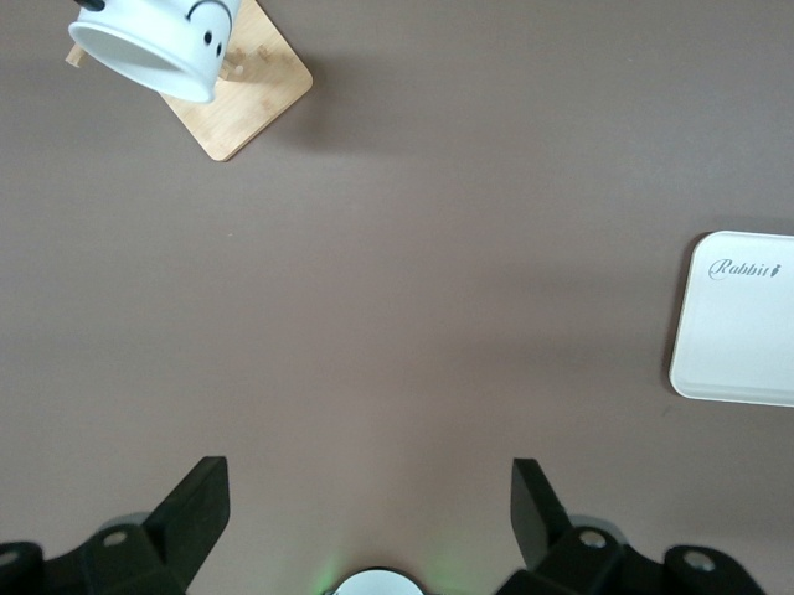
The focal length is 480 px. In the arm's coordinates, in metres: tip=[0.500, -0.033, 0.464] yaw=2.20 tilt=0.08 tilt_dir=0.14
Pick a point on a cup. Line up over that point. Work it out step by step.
Cup: pixel (166, 44)
Spot straight below the gripper: (406, 293)
Error right in the image ≈ -0.144 m
Error up in the image ≈ 0.207 m
Image right, in the arm's axes = (cos(yaw), sin(yaw)) = (cos(2.20), sin(2.20)) = (-0.589, 0.808)
Image up, in the arm's axes = (-sin(yaw), cos(yaw)) = (-0.808, -0.589)
Move = error right × image right + error up × image up = -0.144 × (-0.589, 0.808) + 0.207 × (-0.808, -0.589) = (-0.082, -0.238) m
Goal = tip + move = (0.500, -0.033) + (-0.082, -0.238) = (0.418, -0.271) m
Length of the move = √((-0.082)² + (-0.238)²) = 0.252 m
Lined up before moving (within 0.02 m)? 0.252 ≥ 0.02, so no
